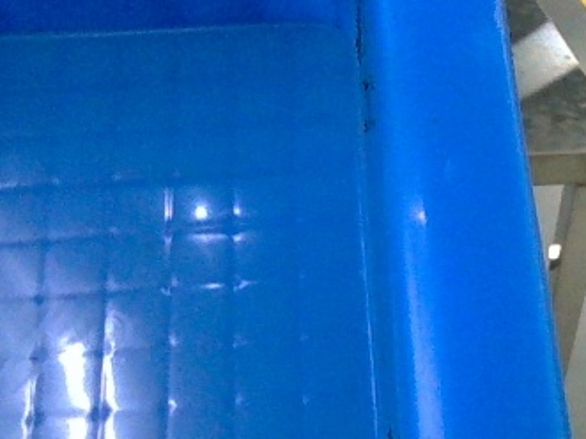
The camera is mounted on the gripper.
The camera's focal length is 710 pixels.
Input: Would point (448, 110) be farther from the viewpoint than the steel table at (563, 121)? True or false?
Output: False.
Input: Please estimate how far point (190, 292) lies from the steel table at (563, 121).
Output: 0.586 m
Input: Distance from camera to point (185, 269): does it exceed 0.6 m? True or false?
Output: False.
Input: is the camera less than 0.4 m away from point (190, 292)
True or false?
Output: True.
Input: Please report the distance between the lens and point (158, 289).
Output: Roughly 0.250 m.
